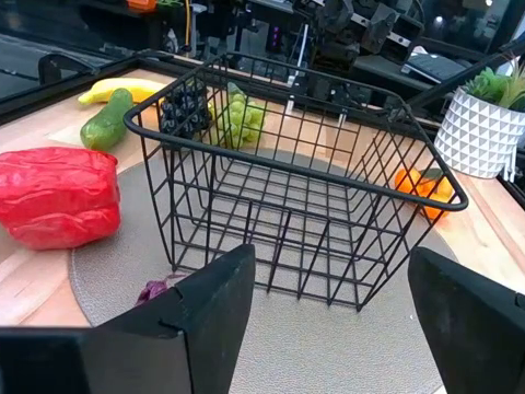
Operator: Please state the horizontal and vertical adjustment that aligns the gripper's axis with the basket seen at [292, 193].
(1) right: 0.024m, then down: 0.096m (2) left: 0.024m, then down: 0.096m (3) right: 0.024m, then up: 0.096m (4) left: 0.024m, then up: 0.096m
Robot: 2
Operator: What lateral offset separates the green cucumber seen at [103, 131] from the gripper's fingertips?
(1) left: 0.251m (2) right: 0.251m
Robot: 1
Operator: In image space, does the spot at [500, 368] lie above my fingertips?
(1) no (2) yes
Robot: 1
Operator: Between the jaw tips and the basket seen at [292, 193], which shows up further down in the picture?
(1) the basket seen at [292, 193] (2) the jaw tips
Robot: 2
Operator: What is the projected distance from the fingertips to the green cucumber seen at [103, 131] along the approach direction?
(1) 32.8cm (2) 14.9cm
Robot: 1
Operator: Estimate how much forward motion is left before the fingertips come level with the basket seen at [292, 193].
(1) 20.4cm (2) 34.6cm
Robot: 2
